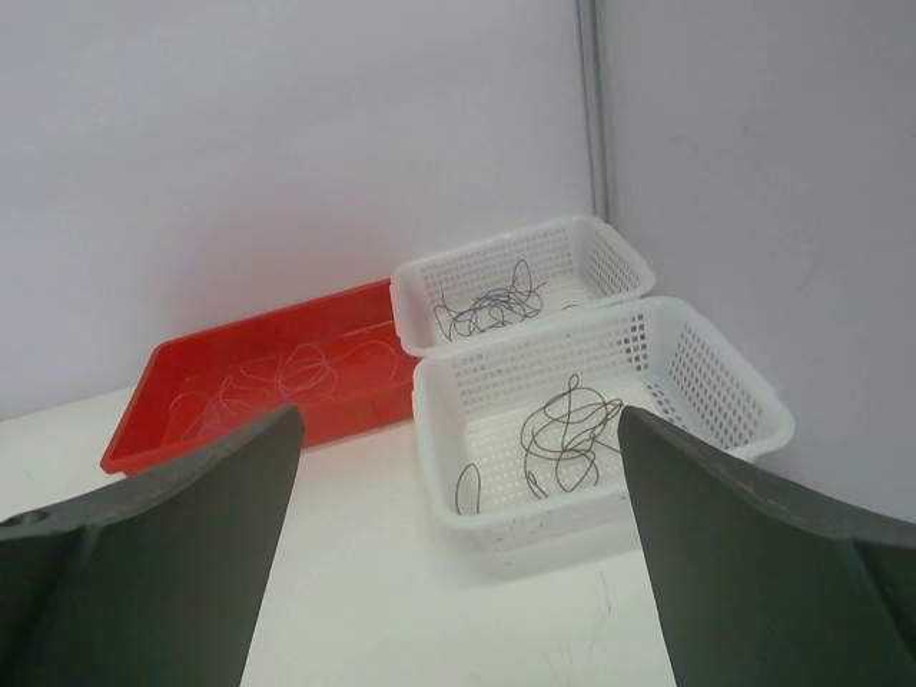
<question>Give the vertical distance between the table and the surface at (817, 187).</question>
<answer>32.0 cm</answer>
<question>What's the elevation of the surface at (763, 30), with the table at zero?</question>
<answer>41.6 cm</answer>
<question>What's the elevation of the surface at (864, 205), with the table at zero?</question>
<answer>32.5 cm</answer>
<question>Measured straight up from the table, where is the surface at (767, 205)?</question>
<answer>28.3 cm</answer>
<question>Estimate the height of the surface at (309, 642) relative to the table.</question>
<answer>0.0 cm</answer>
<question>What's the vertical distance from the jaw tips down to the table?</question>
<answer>43.3 cm</answer>
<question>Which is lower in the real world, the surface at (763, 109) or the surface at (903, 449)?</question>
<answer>the surface at (903, 449)</answer>
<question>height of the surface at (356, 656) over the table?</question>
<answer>0.0 cm</answer>
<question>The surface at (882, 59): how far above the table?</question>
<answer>41.3 cm</answer>
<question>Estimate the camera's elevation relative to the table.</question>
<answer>53.5 cm</answer>
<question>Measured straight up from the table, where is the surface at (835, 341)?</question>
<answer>21.1 cm</answer>
